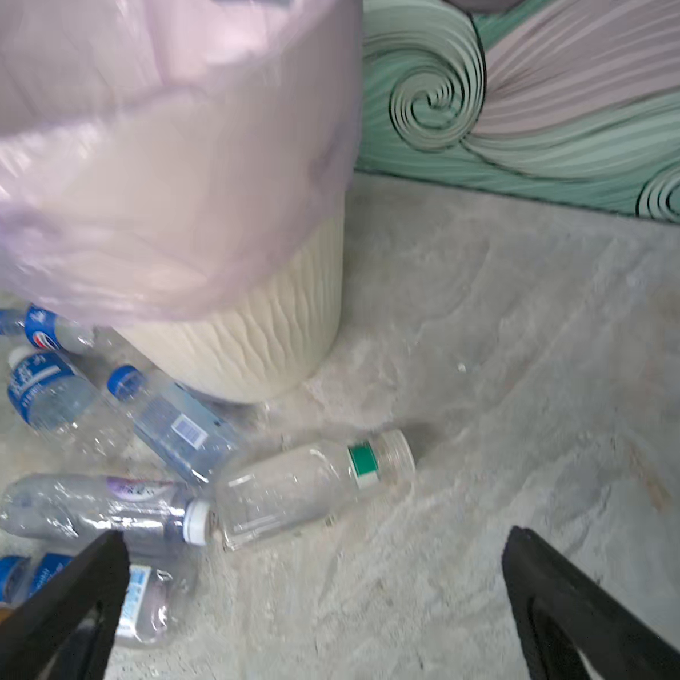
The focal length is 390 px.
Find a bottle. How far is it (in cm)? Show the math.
Position in the image: (288, 490)
Endpoints: (218, 515), (408, 447)
Size in the image = √((408 − 218)² + (515 − 447)²) = 202 px
Physical size ≈ 16.1 cm
Depth = focal length × physical size ÷ size in the image = 390 × 16.1 ÷ 202 = 31.1 cm
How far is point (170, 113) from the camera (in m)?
0.143
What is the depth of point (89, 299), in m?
0.196
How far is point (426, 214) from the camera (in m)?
0.512
